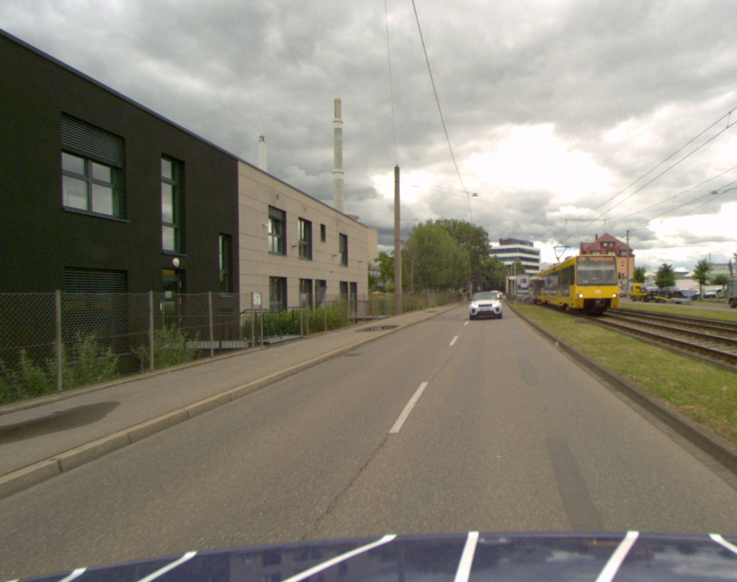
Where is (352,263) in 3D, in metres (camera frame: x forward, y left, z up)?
(37.13, 0.74, 2.11)

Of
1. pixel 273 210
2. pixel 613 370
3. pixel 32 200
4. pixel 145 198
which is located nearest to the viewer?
pixel 613 370

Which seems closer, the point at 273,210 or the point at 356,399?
the point at 356,399

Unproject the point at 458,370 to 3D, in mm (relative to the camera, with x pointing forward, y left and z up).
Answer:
(10029, -2012, -1724)

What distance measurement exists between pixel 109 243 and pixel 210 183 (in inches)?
208

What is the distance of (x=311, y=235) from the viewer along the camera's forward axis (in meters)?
29.5

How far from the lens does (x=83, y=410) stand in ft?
26.9

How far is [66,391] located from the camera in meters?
9.31

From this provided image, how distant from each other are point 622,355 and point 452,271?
188 feet

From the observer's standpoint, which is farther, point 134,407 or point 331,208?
point 331,208

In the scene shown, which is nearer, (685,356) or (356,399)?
(356,399)

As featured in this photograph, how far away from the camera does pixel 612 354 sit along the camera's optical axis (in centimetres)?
1018

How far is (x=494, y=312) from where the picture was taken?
26.9 metres

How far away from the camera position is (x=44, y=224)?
13114mm

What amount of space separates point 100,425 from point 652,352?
1087 cm

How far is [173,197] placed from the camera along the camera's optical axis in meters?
18.2

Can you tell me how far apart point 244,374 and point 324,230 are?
2165 centimetres

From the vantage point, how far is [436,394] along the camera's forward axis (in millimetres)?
7715

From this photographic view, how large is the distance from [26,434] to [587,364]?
8716 mm

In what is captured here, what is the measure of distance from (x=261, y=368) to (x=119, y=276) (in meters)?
6.28

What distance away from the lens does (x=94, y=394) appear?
899 cm

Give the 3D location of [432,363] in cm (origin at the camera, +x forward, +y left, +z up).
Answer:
(1124, -162, -174)

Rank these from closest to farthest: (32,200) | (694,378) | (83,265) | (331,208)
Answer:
(694,378), (32,200), (83,265), (331,208)
